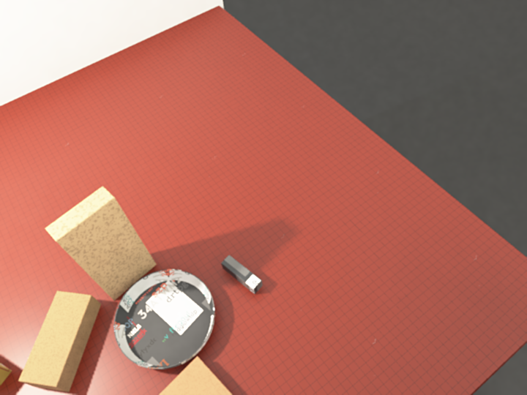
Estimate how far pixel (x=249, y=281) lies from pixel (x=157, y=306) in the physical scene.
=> 0.140m
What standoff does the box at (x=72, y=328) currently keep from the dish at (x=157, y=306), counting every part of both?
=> 0.037m
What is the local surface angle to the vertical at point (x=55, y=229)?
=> 90°
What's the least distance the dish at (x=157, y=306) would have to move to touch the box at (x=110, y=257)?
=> 0.014m
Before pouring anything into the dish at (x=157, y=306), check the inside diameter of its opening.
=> 0.138m
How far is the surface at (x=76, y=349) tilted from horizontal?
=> 90°
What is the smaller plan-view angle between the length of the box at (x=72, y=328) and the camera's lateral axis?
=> 82°
